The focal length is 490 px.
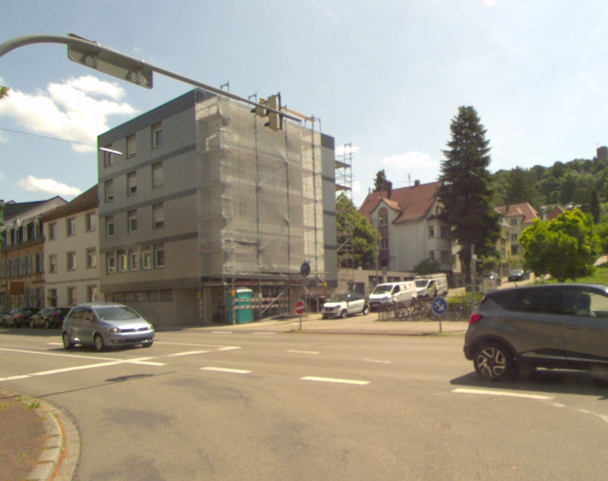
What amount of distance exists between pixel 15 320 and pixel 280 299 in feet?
79.8

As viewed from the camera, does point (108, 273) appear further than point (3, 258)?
No

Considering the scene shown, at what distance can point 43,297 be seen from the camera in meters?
50.5

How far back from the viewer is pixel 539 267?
34.7 metres

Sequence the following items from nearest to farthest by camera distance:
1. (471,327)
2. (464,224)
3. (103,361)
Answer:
(471,327) < (103,361) < (464,224)

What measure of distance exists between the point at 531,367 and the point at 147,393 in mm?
6730

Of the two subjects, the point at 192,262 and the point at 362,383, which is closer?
the point at 362,383

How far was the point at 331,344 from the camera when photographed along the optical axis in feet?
52.3

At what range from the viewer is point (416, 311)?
23.8 meters

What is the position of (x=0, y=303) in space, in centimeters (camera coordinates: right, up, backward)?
(-3315, -743, -5995)

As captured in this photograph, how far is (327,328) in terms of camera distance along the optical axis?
934 inches

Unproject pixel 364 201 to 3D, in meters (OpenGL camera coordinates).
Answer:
(8.77, 5.29, -67.72)

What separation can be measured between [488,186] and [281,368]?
52.0m

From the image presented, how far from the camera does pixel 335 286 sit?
39600 millimetres

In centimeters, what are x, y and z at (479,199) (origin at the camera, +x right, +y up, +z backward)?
(2096, 489, -5616)

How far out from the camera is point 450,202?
2315 inches

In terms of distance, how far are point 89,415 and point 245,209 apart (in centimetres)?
2400

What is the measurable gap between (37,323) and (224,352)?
28117mm

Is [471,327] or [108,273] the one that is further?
[108,273]

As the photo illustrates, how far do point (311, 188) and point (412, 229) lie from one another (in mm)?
26777

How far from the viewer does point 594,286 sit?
121ft

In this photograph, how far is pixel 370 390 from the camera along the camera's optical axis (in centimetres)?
788

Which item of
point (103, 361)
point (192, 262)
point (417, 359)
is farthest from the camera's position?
point (192, 262)
